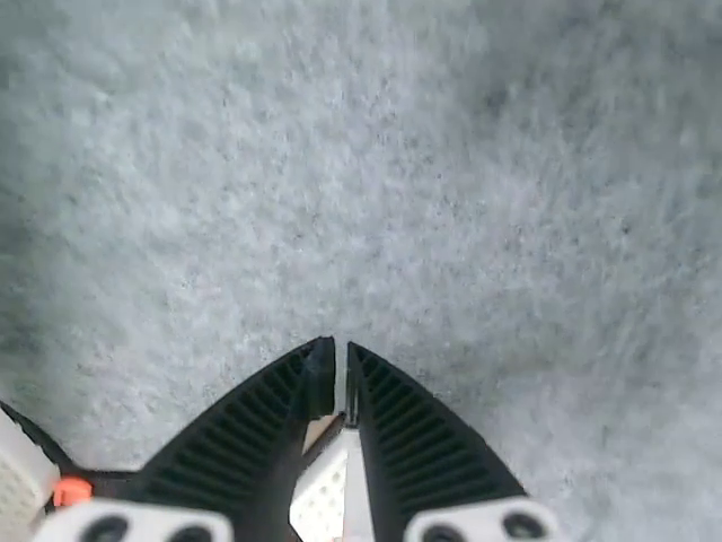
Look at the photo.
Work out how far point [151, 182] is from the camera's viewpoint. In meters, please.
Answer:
Estimated at 0.201 m.
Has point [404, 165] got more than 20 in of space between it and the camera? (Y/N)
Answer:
N.
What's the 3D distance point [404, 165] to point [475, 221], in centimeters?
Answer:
The distance is about 3.8 cm.
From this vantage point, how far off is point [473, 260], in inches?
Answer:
The depth is 8.5 in.
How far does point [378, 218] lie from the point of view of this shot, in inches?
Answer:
It's roughly 8.2 in from the lens.
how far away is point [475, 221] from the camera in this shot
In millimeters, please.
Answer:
The depth is 208 mm.
